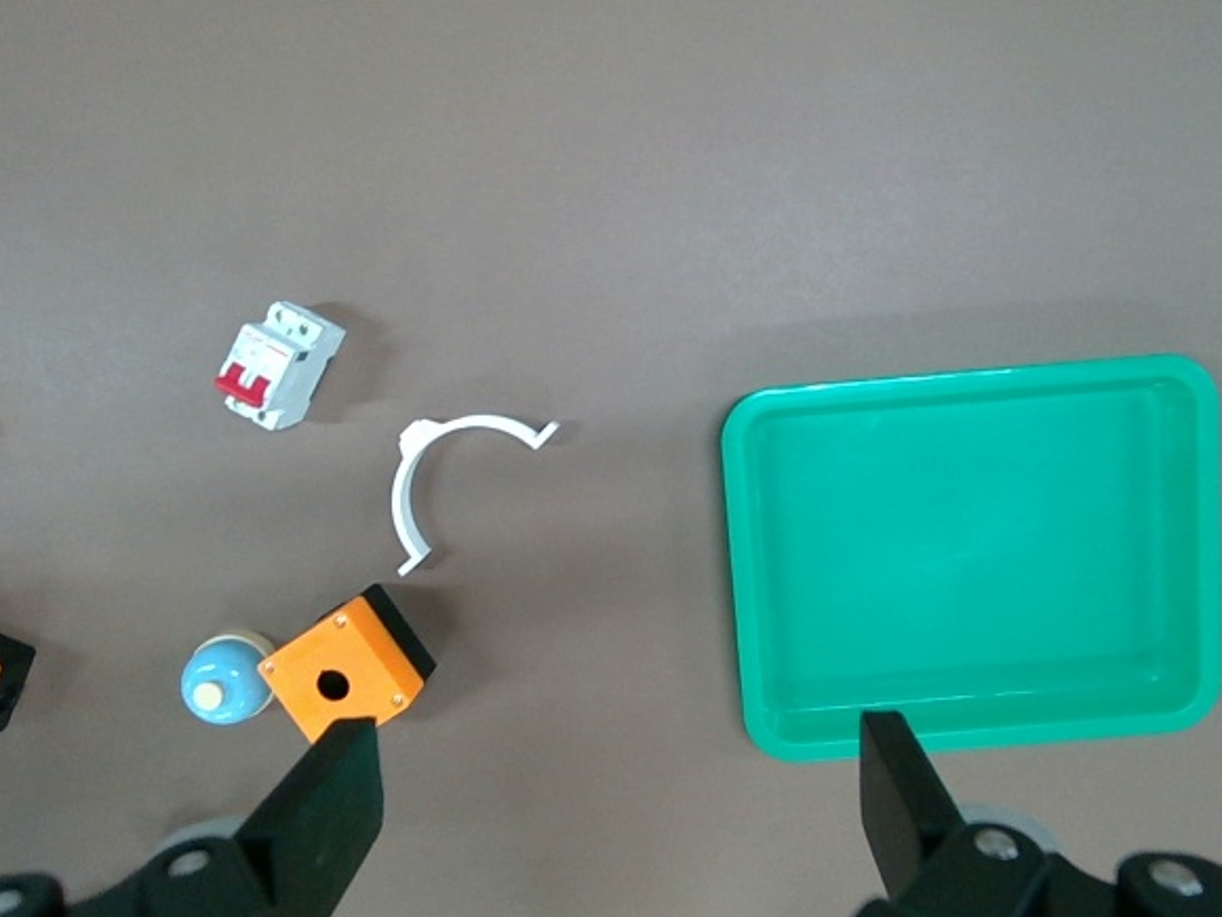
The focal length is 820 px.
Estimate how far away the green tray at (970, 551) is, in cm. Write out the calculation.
Actual size ≈ 26.6 cm
Opposite edges: (964, 371), (995, 745)
Size in pixels = √((995 − 964)² + (745 − 371)²) = 375 px
Depth = focal length × actual size / size in pixels = 820 × 26.6 / 375 = 58.2 cm
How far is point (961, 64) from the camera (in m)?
0.54
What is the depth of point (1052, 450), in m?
0.57
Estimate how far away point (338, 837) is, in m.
0.13
